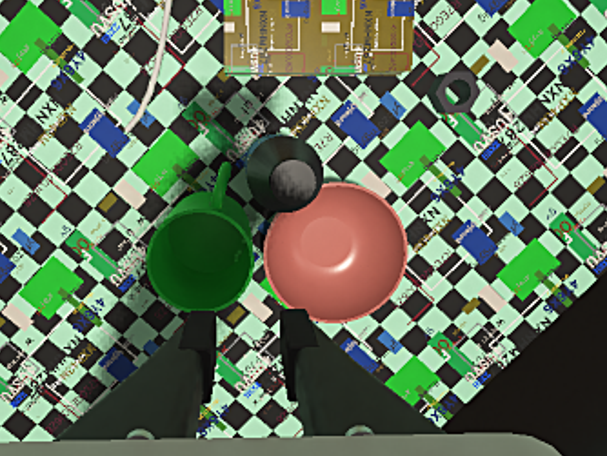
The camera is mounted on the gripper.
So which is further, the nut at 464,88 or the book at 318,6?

the nut

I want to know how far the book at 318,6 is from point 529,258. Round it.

34 centimetres

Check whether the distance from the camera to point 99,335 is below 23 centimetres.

nope

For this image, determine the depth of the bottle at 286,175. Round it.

28 centimetres

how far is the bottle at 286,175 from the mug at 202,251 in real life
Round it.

19 centimetres

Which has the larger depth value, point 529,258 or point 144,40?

point 529,258

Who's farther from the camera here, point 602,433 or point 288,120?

point 602,433

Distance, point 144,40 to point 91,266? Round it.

24 centimetres

